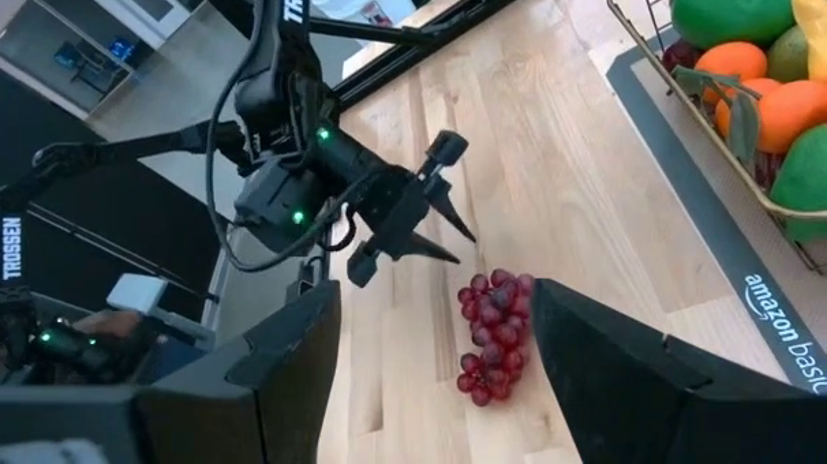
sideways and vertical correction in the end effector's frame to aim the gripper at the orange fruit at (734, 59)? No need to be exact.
right 24 centimeters and up 5 centimeters

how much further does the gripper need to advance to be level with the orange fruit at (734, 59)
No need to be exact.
approximately 24 centimeters

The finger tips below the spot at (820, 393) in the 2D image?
no

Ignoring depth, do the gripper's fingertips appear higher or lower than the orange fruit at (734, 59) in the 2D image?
lower

